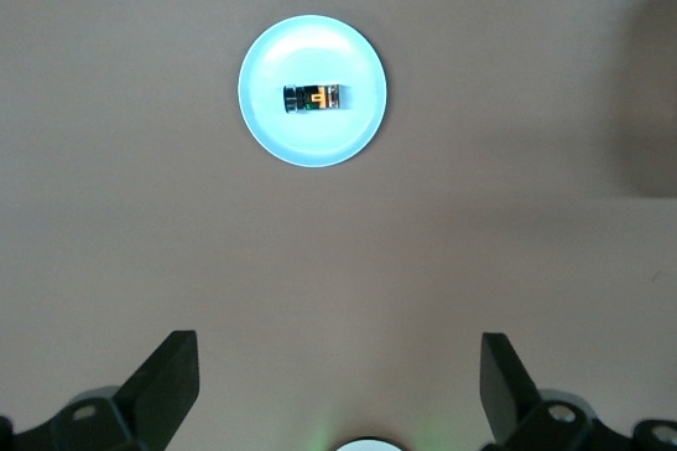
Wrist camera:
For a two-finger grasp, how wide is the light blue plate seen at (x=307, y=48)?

18.5 cm, roughly.

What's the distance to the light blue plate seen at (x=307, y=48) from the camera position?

Depth: 59.4 cm.

